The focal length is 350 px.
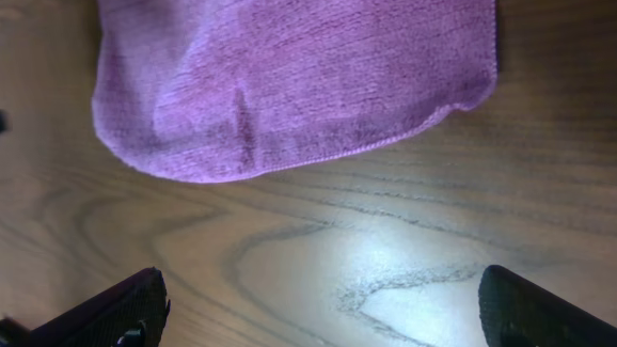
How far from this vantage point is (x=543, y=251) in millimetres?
147

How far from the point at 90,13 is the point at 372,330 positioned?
1.111ft

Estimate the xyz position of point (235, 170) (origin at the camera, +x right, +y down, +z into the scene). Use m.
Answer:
(-0.045, -0.002, 0.218)

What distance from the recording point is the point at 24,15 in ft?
1.19

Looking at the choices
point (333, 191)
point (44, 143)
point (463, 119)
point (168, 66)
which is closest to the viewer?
point (463, 119)

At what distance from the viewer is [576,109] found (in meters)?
0.14

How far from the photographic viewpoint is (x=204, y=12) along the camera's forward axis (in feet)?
0.75

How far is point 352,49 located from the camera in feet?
0.59

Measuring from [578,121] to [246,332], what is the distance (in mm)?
234

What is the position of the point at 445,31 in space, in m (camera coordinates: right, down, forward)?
(0.063, -0.065, 0.155)

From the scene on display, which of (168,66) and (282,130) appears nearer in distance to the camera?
(282,130)

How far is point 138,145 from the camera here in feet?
0.86

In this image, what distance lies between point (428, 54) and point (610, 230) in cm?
10.5

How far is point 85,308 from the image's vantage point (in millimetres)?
74

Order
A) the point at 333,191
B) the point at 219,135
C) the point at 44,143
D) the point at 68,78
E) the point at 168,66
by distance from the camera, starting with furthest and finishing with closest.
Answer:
the point at 44,143
the point at 68,78
the point at 168,66
the point at 219,135
the point at 333,191

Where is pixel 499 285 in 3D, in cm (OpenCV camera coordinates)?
(4.6, 2.7, 8.2)

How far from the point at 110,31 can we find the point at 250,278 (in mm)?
233

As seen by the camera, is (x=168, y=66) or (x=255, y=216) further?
(x=168, y=66)

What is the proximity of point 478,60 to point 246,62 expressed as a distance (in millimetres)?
133

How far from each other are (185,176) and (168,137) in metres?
0.04

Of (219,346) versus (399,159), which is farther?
(219,346)

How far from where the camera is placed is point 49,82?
0.35 metres

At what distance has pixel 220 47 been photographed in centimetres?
22.3
